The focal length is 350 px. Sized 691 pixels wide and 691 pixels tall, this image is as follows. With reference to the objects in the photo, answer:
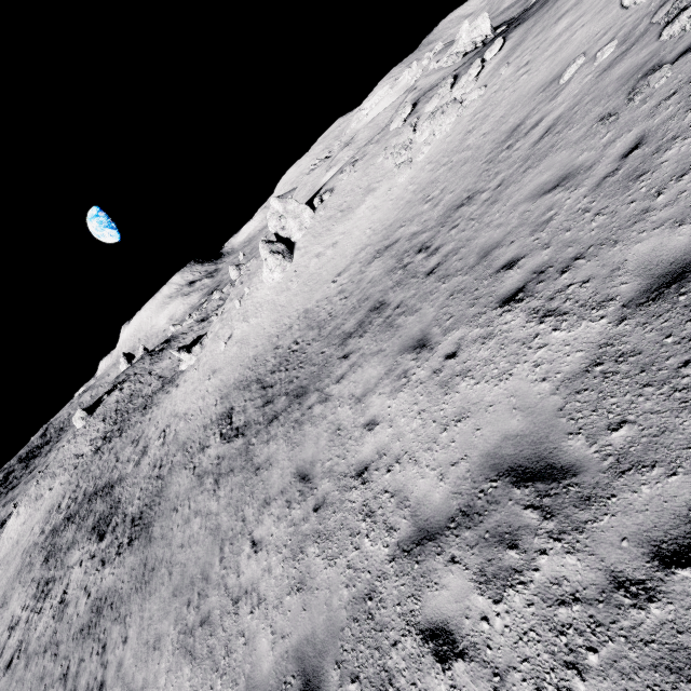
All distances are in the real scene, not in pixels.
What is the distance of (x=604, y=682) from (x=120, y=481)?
103ft

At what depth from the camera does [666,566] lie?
7.87ft

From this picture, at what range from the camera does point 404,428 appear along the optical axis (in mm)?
6344

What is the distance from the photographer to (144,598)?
37.9 feet

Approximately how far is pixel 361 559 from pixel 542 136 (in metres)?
10.5

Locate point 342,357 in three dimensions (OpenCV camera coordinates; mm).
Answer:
(-89, 412, 11453)

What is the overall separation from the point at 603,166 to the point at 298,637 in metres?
9.17

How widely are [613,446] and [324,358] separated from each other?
10303 millimetres

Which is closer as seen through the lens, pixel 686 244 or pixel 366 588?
pixel 686 244

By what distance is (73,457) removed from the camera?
153 ft

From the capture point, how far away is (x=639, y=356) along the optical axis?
348cm

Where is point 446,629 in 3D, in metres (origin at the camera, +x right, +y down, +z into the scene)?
(1.04, 2.94, 3.57)

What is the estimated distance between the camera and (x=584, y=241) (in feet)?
16.9

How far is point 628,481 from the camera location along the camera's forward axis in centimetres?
291

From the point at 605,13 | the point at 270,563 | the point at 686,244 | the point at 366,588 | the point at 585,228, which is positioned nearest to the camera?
the point at 686,244

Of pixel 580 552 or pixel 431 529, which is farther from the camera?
pixel 431 529

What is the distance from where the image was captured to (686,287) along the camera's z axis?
3484mm

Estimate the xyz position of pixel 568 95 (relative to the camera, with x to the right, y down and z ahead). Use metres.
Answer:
(5.71, -6.40, 8.84)

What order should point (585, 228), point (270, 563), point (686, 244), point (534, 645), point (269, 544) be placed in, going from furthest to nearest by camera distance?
point (269, 544), point (270, 563), point (585, 228), point (686, 244), point (534, 645)

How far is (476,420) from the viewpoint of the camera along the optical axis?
496cm

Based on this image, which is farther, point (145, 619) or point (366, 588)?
point (145, 619)

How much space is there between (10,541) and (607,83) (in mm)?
63147

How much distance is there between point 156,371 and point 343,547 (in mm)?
53470
